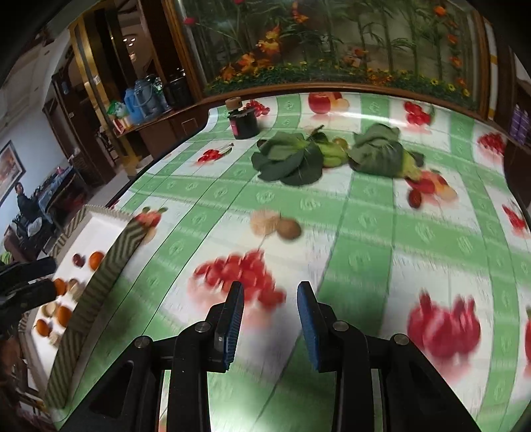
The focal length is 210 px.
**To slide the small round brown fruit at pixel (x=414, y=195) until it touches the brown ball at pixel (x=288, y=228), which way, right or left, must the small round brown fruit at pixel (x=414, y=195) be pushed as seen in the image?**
Left.

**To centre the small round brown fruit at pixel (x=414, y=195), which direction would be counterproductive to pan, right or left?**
Left.

